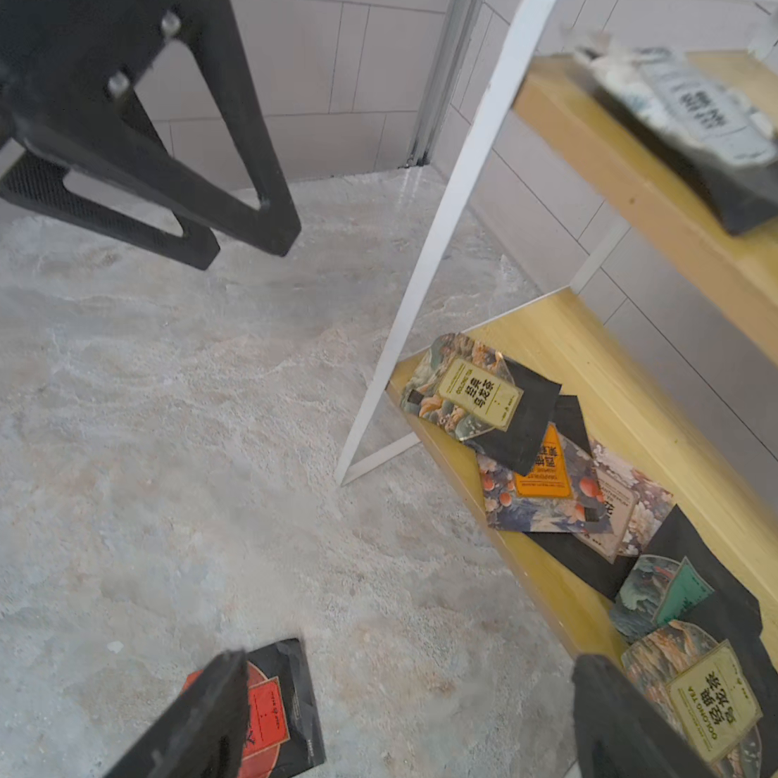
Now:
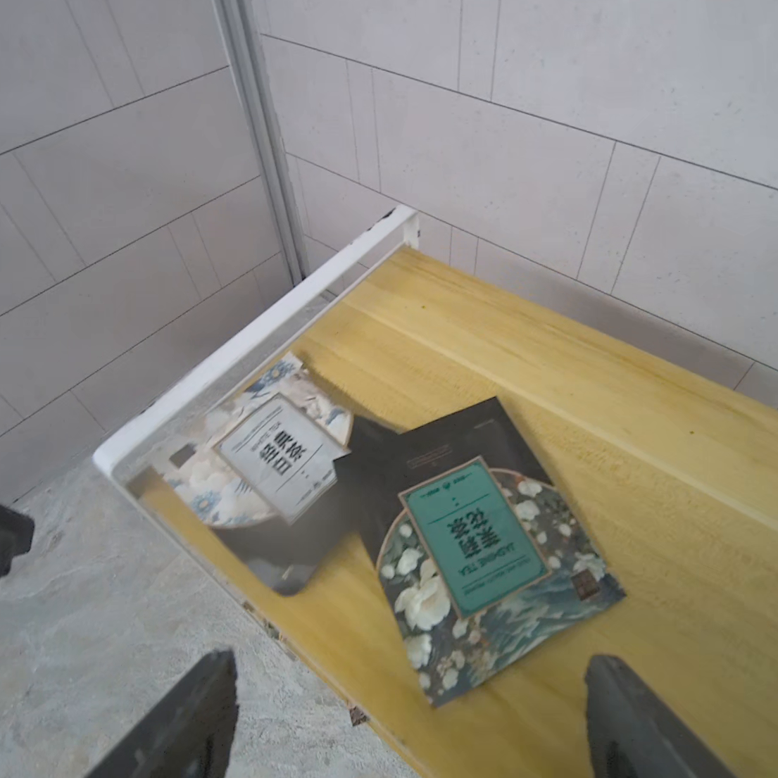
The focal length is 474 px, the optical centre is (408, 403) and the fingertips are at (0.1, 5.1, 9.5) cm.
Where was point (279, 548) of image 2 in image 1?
[723, 181]
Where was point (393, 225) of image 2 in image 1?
[768, 2]
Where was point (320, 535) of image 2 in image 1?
[762, 198]
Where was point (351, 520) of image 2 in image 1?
out of view
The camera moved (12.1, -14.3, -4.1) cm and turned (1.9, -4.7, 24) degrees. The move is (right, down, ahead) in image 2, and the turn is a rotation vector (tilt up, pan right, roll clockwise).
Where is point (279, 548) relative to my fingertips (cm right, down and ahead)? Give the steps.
Match in image 1: (723, 181)
Lens distortion: small
With the camera's turn undone = (723, 181) rotated by (-1.9, 4.7, -24) degrees = (653, 69)
Parallax in y = 69 - 548 = -479 px
Pixels from centre = 69 - 403 = -334 px
Depth = (focal length * move down - pixels from centre * move ahead) / parallax = (474 * (-14.3) - (-334) * (-4.1)) / (-479) = (-6778.2 - 1369.4) / (-479) = -8147.6 / (-479) = 17.0 cm
Right of the camera ~ -4.6 cm
Down from the camera ~ 4.8 cm
Offset = (right, down, depth) - fingertips = (-4.6, 4.8, 17.0) - (0.1, 5.1, 9.5) = (-4.7, -0.3, 7.5) cm
Between the fingers? no
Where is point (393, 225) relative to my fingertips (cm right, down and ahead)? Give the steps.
Match in image 1: (768, 2)
Lens distortion: small
With the camera's turn undone = (768, 2) rotated by (-1.9, 4.7, -24) degrees = (618, -112)
Parallax in y = -112 - 225 = -337 px
Pixels from centre = -112 - 403 = -515 px
Depth = (focal length * move down - pixels from centre * move ahead) / parallax = (474 * (-14.3) - (-515) * (-4.1)) / (-337) = (-6778.2 - 2111.5) / (-337) = -8889.7 / (-337) = 26.4 cm
Right of the camera ~ -0.8 cm
Down from the camera ~ -9.3 cm
Offset = (right, down, depth) - fingertips = (-0.8, -9.3, 26.4) - (0.1, 5.1, 9.5) = (-0.9, -14.4, 16.9) cm
Between the fingers? no
